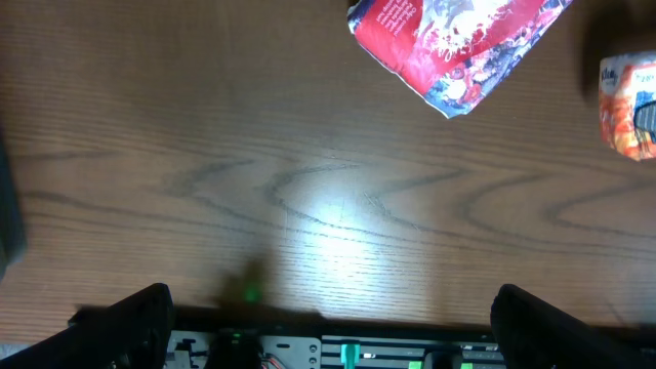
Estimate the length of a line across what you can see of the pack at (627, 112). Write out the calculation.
Real size: about 8.0 cm
Opposite edges: (627, 53), (627, 156)
Apparent size = 156 - 53 = 103 px
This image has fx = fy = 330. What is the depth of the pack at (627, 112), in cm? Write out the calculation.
Distance from the camera = focal length * real size / apparent size = 330 * 8.0 / 103 = 25.6 cm
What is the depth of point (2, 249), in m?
0.36
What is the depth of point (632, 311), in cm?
39.8
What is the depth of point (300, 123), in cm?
32.9
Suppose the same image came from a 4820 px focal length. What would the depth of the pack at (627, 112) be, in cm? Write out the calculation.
Distance from the camera = focal length * real size / apparent size = 4820 * 8.0 / 103 = 374.4 cm
